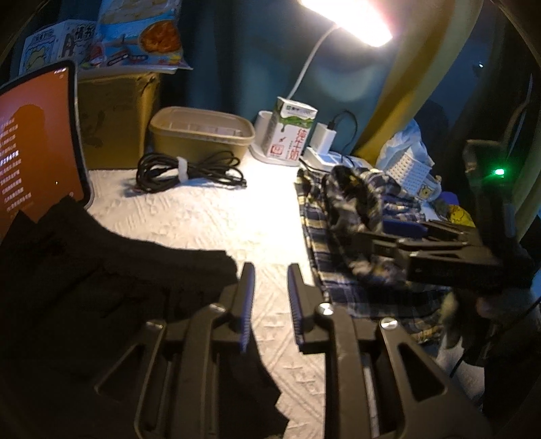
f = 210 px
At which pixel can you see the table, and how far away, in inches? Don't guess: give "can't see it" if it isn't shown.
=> (202, 216), 8.9 in
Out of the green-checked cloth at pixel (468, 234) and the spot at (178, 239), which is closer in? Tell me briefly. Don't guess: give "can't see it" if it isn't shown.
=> can't see it
